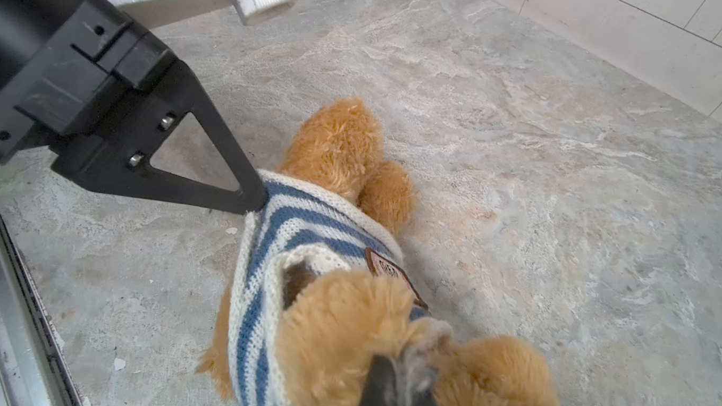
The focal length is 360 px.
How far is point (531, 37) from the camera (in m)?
0.59
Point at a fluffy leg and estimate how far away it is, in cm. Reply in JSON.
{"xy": [334, 153], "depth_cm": 24.9}
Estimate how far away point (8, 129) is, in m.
0.12
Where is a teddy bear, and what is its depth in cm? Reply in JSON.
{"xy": [263, 359], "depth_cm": 14.0}
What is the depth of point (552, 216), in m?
0.37
